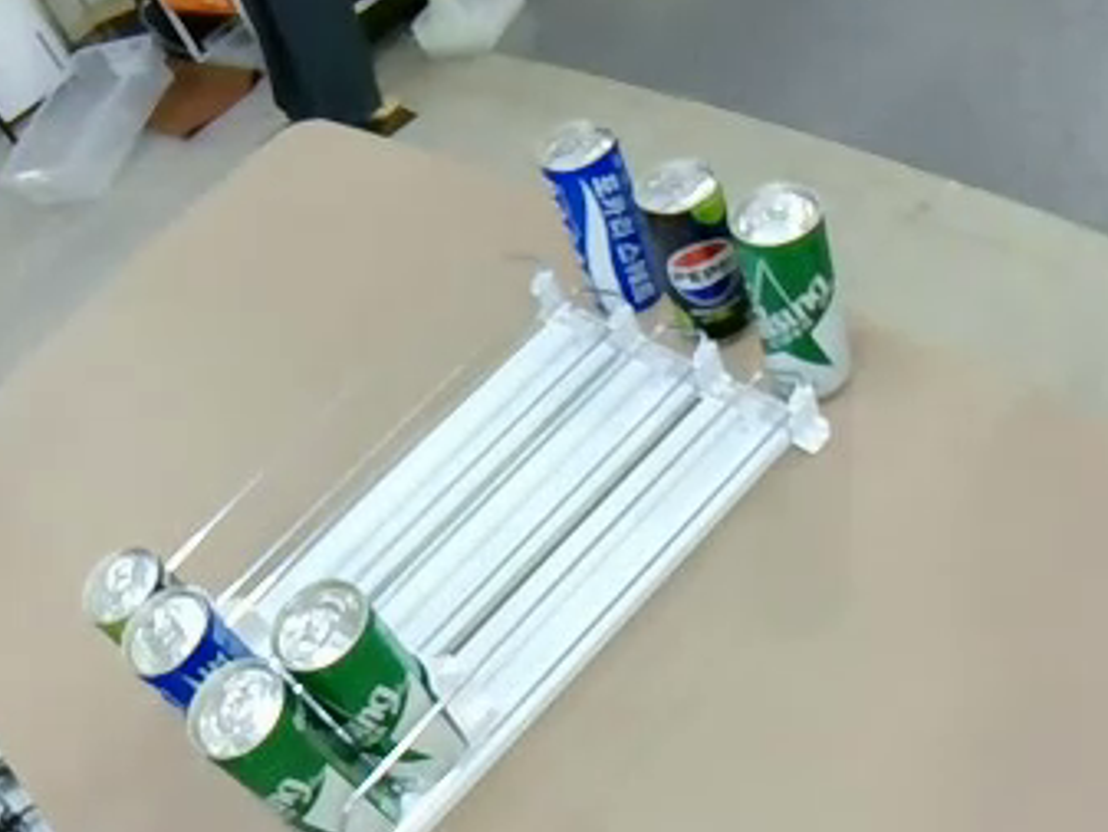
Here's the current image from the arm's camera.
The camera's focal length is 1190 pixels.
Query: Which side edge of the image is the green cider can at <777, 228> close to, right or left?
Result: right
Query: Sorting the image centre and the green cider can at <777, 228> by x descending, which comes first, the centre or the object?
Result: the object
